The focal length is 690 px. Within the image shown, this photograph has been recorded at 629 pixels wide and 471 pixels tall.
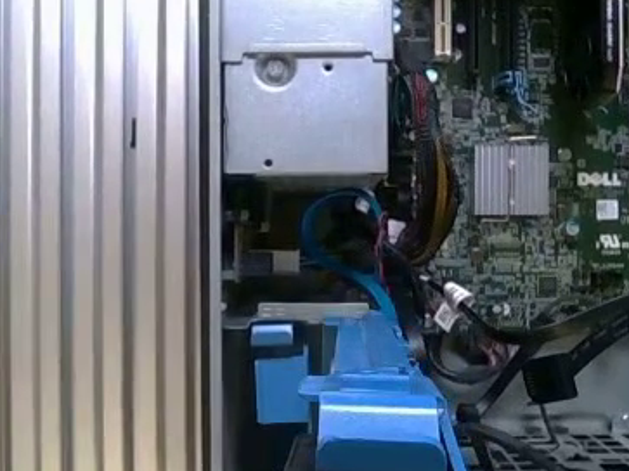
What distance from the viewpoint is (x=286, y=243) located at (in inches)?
13.05

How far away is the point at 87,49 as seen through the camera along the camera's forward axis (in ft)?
1.409

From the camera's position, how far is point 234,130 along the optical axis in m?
0.261

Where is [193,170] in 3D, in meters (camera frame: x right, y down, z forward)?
(-0.076, -0.040, 0.430)

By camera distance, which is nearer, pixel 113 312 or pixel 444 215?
pixel 444 215

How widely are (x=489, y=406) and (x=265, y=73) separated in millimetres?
246

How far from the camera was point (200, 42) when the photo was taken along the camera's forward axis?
1.352 ft

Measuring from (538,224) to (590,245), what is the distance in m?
0.034

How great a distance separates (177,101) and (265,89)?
183 millimetres

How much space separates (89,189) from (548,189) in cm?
27.8

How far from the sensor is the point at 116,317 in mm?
426

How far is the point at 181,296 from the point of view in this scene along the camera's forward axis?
42.8cm

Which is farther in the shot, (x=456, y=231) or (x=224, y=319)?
(x=456, y=231)

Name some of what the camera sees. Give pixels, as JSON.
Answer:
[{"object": "loose black wire", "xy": [544, 371]}]

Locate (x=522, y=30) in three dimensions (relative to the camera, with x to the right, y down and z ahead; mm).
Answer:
(122, -120, 404)

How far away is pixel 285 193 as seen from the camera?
1.061 ft

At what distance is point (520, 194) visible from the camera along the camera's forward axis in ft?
1.303
